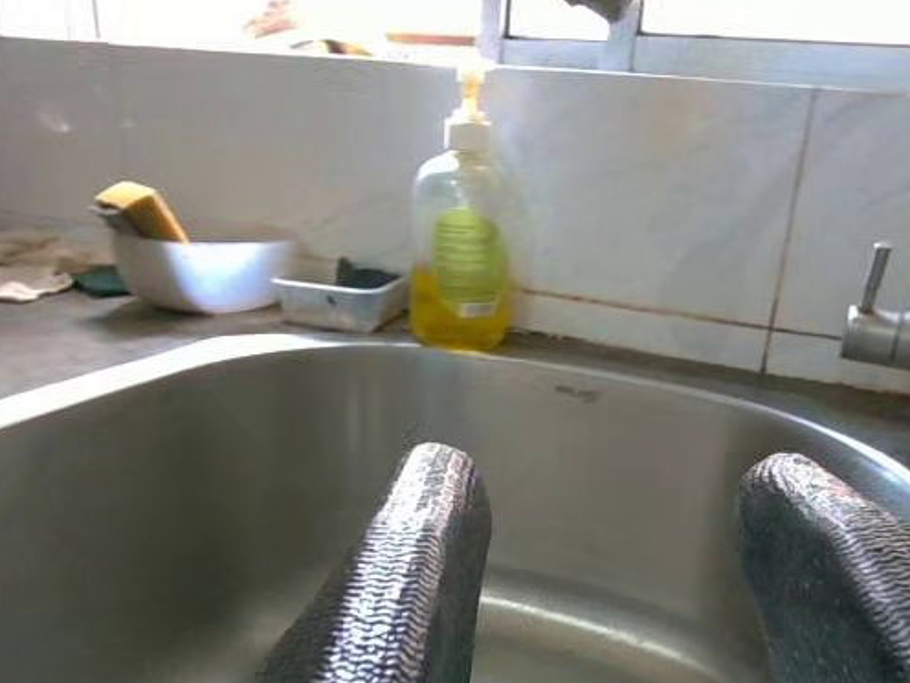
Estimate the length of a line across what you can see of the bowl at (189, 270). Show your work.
Physical size ≈ 11.7 cm
Opposite edges: (120, 270), (290, 270)
Apparent size = 290 − 120 = 170 px
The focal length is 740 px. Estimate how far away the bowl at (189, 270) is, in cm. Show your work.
Depth = focal length × physical size ÷ apparent size = 740 × 11.7 ÷ 170 = 50.9 cm
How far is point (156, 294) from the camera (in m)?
0.523
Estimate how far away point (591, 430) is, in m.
0.501
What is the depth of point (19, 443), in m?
0.341
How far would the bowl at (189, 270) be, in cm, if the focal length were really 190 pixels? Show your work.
Depth = focal length × physical size ÷ apparent size = 190 × 11.7 ÷ 170 = 13.1 cm
